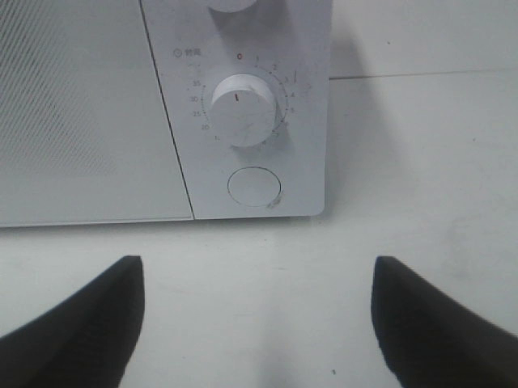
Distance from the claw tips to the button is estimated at fifteen centimetres.
